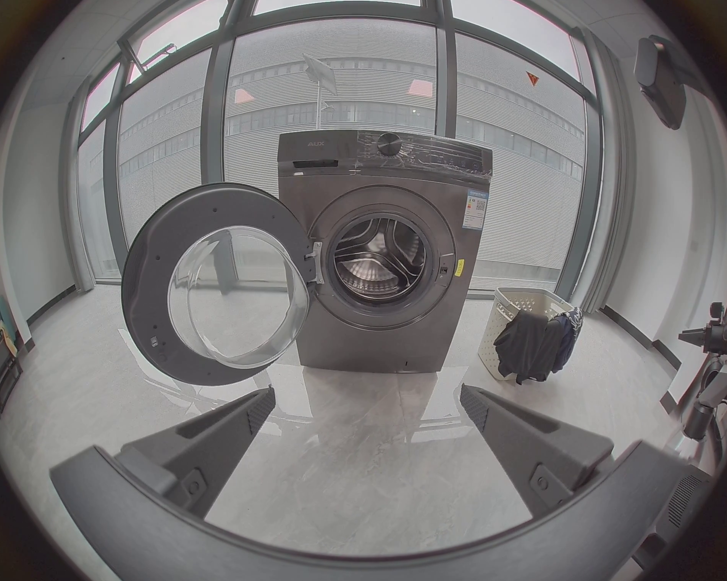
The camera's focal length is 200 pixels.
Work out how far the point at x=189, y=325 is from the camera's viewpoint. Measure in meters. 0.290 meters
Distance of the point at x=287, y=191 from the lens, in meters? 0.486 meters
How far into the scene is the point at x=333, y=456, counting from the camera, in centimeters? 47.9 centimeters
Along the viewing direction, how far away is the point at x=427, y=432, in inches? 21.8 inches
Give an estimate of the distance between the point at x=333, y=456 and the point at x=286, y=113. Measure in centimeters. 169.4 centimeters
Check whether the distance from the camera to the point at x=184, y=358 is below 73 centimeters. yes
